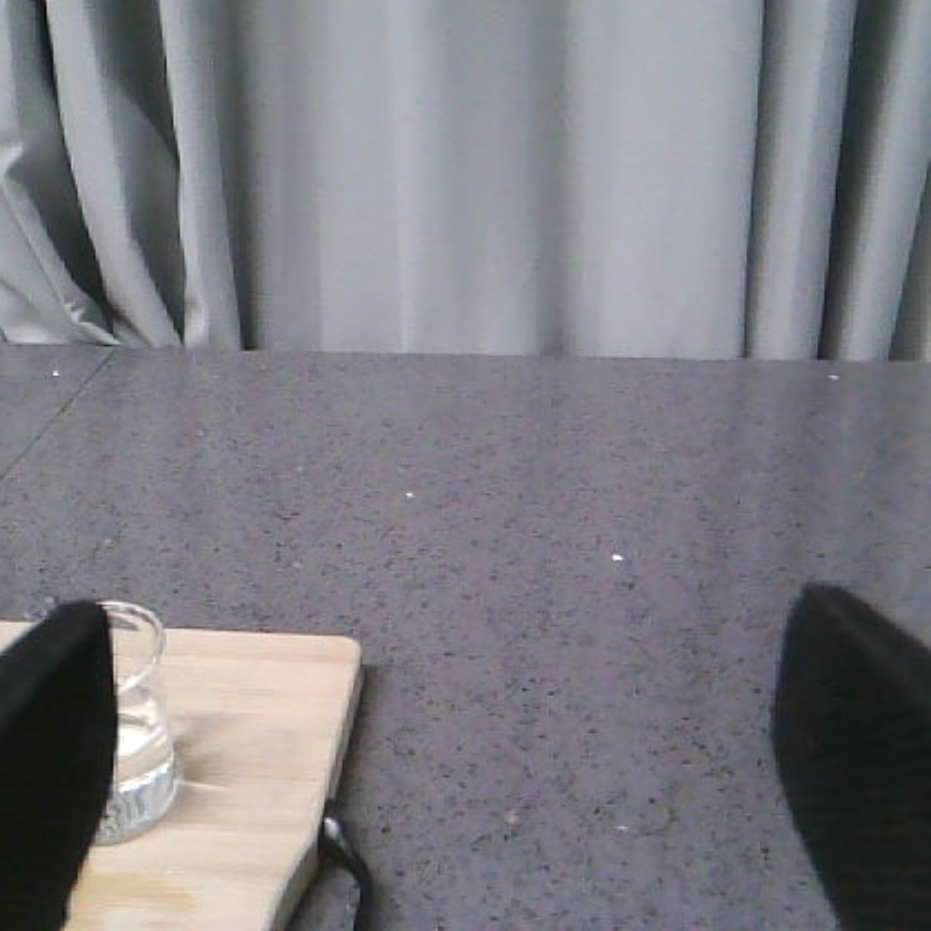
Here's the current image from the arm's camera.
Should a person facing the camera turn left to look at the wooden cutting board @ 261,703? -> no
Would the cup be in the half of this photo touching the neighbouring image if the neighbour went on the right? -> no
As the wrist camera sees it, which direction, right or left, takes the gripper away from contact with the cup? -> right
